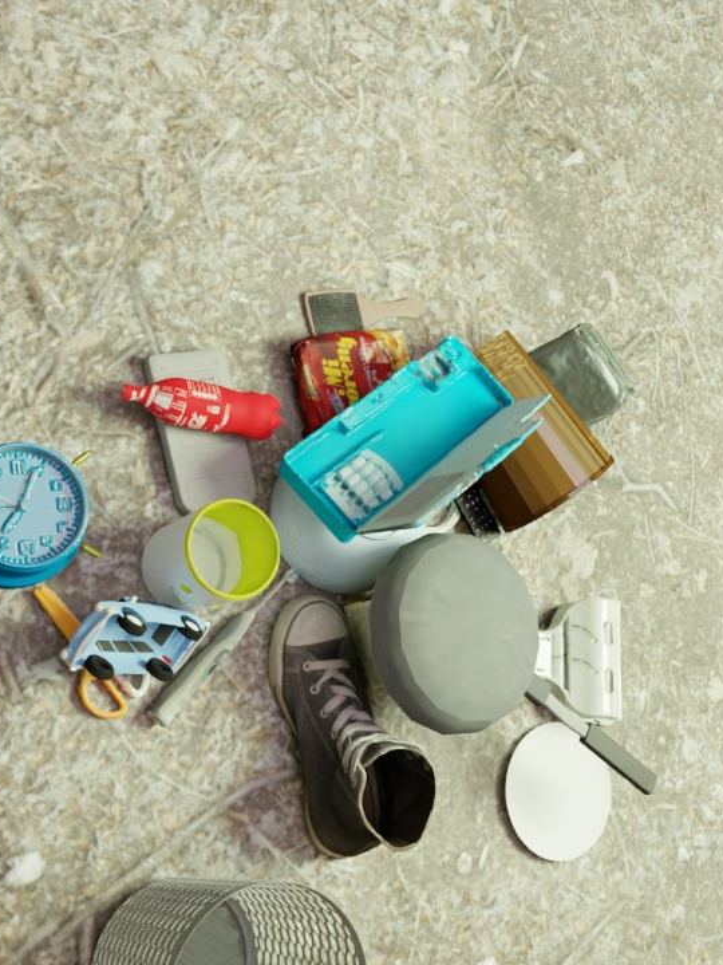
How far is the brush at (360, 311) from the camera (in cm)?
122.1
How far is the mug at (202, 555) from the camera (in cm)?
102.7
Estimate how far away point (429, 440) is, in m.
1.04
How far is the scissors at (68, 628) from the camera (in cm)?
100.5
